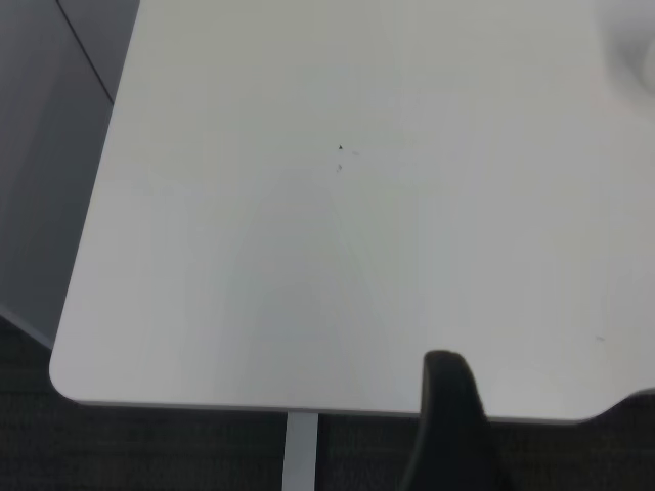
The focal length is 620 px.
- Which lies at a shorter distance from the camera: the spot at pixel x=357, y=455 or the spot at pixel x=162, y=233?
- The spot at pixel x=162, y=233.
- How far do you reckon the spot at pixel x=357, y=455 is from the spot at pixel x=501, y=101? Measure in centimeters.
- 85.5 centimeters.
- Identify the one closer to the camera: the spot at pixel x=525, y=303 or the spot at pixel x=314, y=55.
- The spot at pixel x=525, y=303.
